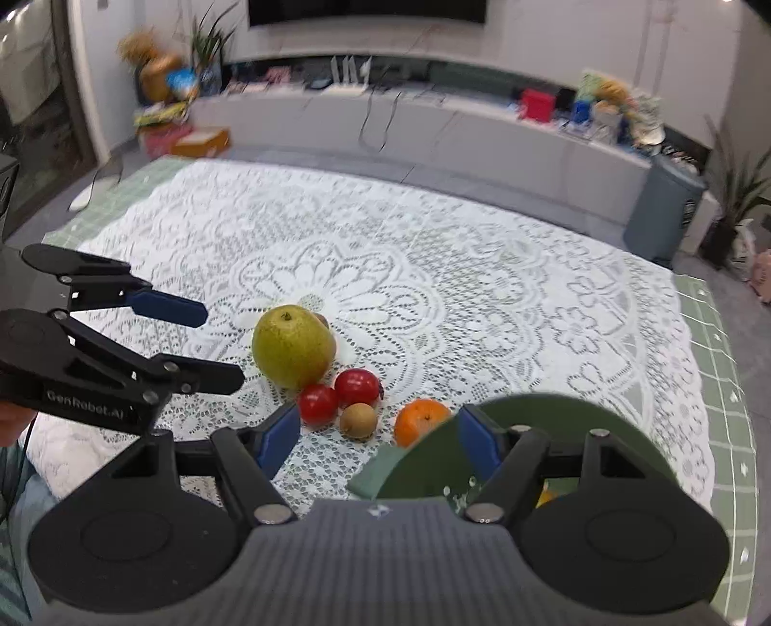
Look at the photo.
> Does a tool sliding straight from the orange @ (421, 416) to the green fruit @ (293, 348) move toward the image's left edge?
yes
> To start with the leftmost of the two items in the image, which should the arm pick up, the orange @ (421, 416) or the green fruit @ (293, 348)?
the green fruit
